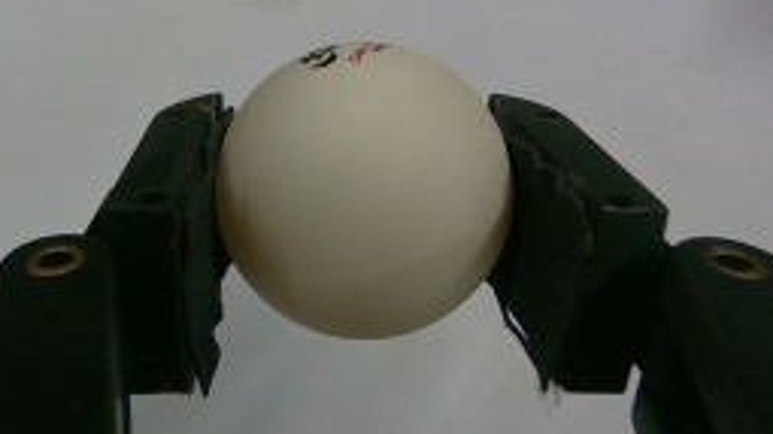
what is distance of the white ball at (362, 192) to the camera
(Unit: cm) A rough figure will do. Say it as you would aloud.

seven centimetres

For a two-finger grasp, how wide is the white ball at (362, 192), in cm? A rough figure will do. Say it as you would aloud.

three centimetres

